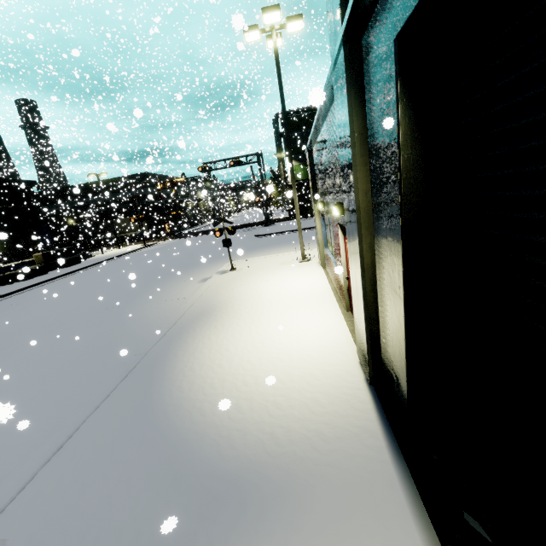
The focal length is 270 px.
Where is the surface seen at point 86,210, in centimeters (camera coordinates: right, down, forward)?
(-3297, -1109, 4828)

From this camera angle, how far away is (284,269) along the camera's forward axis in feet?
42.0

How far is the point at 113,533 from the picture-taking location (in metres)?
2.97

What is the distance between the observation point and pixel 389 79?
2.60m

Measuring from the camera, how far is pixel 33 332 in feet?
35.0

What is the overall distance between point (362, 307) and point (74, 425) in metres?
5.24

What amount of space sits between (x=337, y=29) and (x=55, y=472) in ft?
23.3

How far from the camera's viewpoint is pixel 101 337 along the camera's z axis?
29.7 feet

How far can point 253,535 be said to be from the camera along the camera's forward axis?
2.75m

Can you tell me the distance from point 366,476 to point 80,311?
528 inches

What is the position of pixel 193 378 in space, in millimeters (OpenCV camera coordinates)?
(-1609, 2126, 5508)

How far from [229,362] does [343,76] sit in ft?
17.6

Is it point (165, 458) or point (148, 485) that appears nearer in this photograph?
point (148, 485)

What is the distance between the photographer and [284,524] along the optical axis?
2.79 m

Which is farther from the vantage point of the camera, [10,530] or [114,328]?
[114,328]

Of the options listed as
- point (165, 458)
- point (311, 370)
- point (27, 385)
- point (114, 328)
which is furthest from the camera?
point (114, 328)

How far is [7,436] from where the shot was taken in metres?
5.14

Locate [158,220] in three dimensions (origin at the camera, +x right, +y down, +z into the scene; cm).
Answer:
(-2006, -917, 4772)

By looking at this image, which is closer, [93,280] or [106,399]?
[106,399]

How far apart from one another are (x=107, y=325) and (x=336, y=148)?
9.71 m

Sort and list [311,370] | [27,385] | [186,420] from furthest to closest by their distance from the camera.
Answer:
1. [27,385]
2. [311,370]
3. [186,420]

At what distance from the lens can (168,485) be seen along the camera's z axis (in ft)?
11.1

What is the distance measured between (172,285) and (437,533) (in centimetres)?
1368
